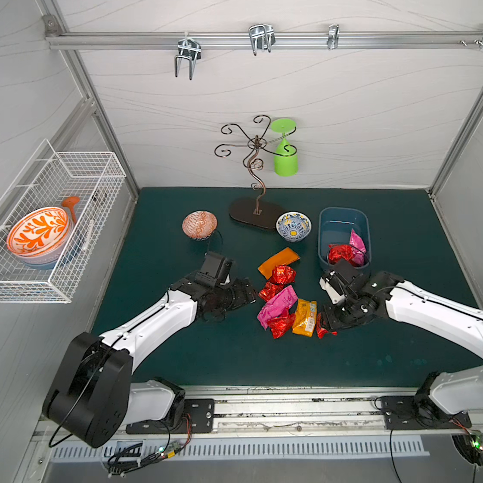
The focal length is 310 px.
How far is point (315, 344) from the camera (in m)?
0.866
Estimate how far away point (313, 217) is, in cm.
108.6
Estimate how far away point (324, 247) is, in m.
1.049
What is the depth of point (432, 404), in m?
0.642
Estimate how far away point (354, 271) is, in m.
0.672
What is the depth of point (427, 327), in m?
0.534
